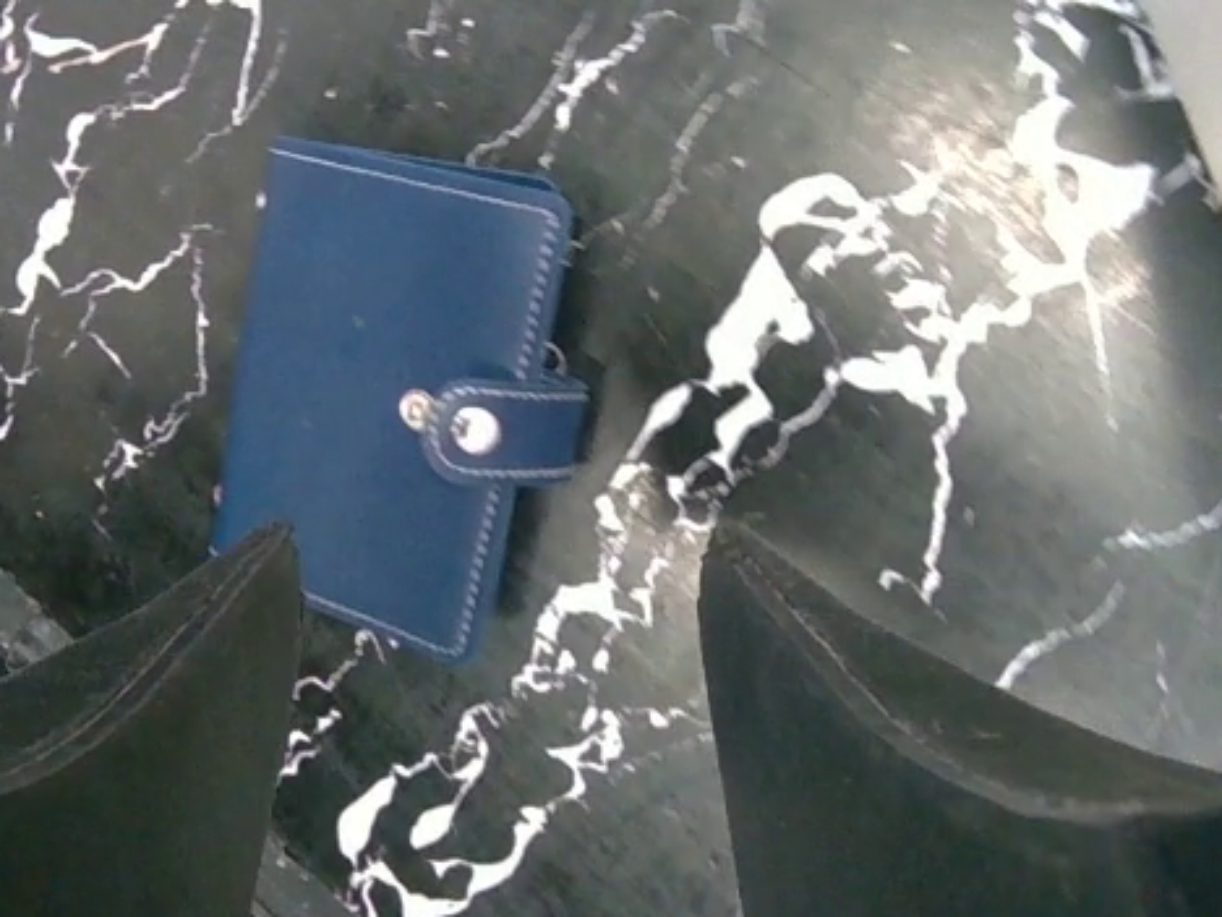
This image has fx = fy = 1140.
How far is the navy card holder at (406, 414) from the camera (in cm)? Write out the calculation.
Physical size ~ 10.5 cm
Opposite edges: (371, 628), (446, 164)
Apparent size = sqrt((446 - 371)**2 + (628 - 164)**2) = 470 px
Depth = focal length * physical size / apparent size = 1140 * 10.5 / 470 = 25.5 cm
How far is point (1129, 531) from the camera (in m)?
0.23
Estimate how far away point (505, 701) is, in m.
0.27
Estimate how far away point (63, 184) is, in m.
0.30
